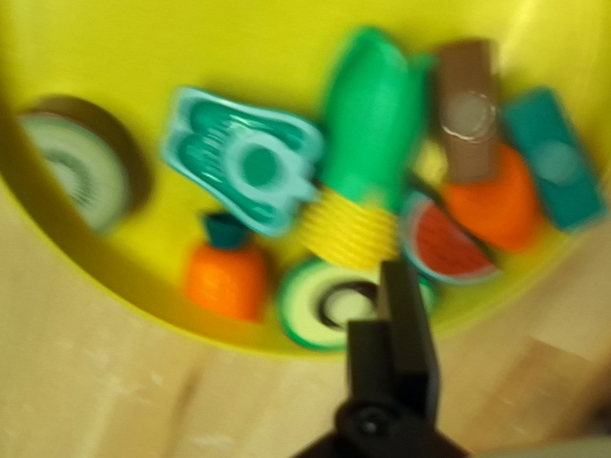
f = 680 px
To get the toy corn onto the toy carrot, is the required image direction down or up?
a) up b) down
b) down

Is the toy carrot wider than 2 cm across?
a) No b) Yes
b) Yes

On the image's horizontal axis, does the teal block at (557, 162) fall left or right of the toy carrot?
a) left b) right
b) right

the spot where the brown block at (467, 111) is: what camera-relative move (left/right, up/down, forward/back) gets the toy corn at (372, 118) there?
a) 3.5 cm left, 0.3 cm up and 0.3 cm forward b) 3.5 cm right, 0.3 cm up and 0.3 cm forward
b) 3.5 cm right, 0.3 cm up and 0.3 cm forward

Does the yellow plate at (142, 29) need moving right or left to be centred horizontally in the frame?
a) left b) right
b) right

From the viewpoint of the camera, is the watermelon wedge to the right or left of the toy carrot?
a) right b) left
a) right

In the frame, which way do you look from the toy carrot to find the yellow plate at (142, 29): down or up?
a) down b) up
b) up

